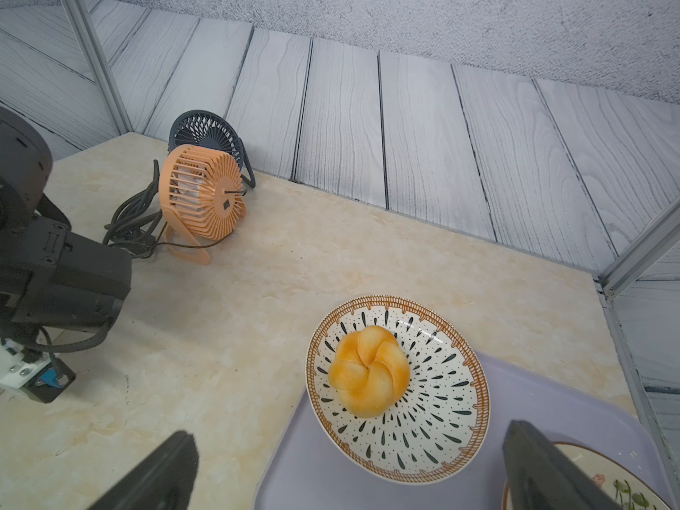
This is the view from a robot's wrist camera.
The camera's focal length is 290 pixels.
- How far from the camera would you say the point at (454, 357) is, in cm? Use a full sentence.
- The camera is separated from the point at (454, 357) by 33.6 centimetres.
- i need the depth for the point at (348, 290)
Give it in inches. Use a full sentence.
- Relative to the camera, the point at (348, 290) sits at a depth of 16.8 inches.
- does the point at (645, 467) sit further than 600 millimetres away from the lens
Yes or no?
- no
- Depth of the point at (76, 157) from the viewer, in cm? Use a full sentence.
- The point at (76, 157) sits 60.8 centimetres from the camera.
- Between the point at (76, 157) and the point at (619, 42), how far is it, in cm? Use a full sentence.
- The point at (76, 157) lies at a distance from the point at (619, 42) of about 95.9 centimetres.
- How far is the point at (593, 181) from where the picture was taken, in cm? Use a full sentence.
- The point at (593, 181) sits 47.1 centimetres from the camera.
